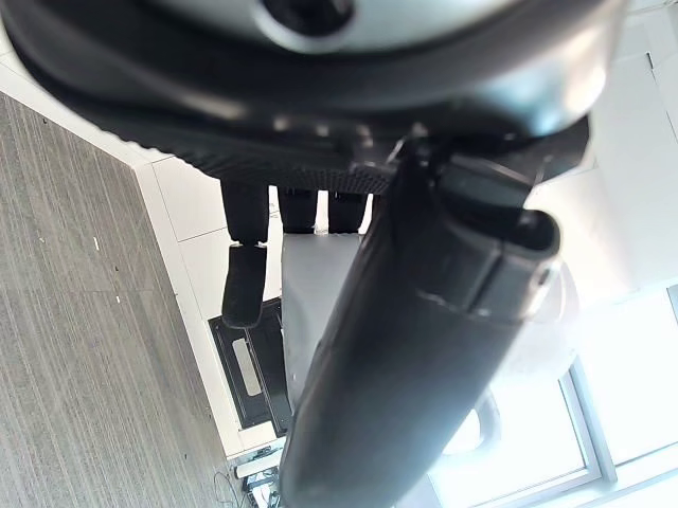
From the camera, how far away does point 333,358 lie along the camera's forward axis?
0.064 meters

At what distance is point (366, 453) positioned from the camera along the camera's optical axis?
0.227 ft

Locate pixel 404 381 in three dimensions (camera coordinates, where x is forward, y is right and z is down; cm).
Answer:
(6.1, 1.0, 2.2)

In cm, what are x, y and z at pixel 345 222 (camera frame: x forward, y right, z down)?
(15.0, -0.3, -2.0)

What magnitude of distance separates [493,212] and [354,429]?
0.166 ft

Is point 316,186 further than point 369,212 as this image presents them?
No

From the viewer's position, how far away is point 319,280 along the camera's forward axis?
0.127 metres

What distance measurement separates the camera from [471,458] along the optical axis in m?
0.112

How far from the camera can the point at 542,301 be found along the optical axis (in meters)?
0.115

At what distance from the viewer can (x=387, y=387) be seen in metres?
0.062

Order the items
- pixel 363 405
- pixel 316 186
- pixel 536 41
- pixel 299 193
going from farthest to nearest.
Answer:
pixel 299 193 > pixel 316 186 > pixel 363 405 > pixel 536 41

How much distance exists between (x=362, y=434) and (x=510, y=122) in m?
0.064

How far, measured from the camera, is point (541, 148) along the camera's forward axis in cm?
5.6

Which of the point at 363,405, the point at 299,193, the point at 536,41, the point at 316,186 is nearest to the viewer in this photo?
the point at 536,41

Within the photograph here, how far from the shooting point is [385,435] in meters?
0.067

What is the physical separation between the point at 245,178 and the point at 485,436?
104mm

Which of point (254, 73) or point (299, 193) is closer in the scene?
point (254, 73)

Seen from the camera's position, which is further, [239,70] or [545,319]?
[545,319]

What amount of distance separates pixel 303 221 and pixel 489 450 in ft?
0.379

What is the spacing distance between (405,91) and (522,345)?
0.108 meters

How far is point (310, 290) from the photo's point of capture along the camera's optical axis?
124 millimetres

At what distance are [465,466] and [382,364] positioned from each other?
3.22 inches

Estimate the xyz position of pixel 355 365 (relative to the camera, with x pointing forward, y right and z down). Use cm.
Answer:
(6.2, 0.1, 1.9)
